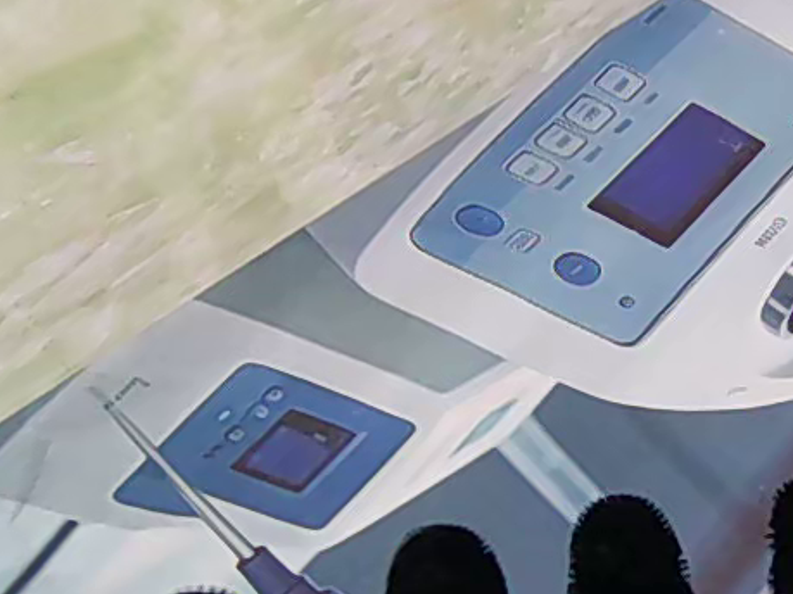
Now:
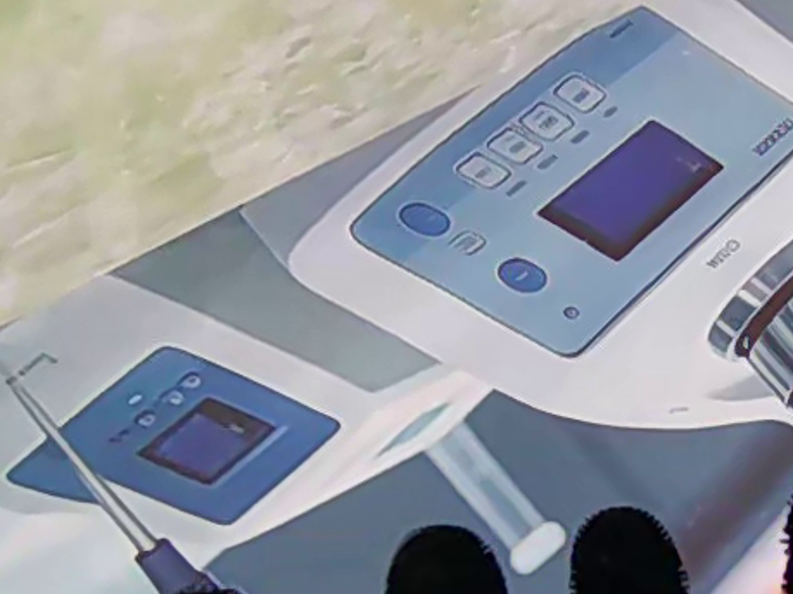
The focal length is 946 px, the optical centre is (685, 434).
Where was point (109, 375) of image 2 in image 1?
[199, 394]
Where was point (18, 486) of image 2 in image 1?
[124, 504]
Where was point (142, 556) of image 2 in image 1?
[243, 564]
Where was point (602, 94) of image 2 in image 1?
[642, 81]
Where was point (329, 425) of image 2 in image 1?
[405, 428]
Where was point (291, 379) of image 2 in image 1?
[366, 385]
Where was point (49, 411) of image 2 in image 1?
[146, 433]
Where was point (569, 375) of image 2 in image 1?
[628, 363]
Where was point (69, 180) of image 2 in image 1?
[160, 221]
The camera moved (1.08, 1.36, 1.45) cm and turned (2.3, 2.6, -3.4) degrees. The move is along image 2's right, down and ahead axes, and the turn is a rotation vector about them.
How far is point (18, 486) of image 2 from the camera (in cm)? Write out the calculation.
In image 1: (124, 504)
Lens distortion: small
Corrected for the turn = (124, 504) rotated by (-2.3, -2.6, 3.4) degrees = (58, 509)
Shift in x = 58 − 18 = 40 px
Pixels from centre = 58 − 685 = -627 px
Depth = (focal length × move right − pixels from centre × move ahead) / shift = (946 × 1.08 − (-627) × 1.45) / 40 = (1021.68 − (-909.15)) / 40 = 1930.83 / 40 = 48.3 cm
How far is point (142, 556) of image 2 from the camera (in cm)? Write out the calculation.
In image 1: (243, 564)
Lens distortion: small
Corrected for the turn = (243, 564) rotated by (-2.3, -2.6, 3.4) degrees = (178, 578)
Shift in x = 178 − 142 = 36 px
Pixels from centre = 178 − 685 = -507 px
Depth = (focal length × move right − pixels from centre × move ahead) / shift = (946 × 1.08 − (-507) × 1.45) / 36 = (1021.68 − (-735.15)) / 36 = 1756.83 / 36 = 48.8 cm
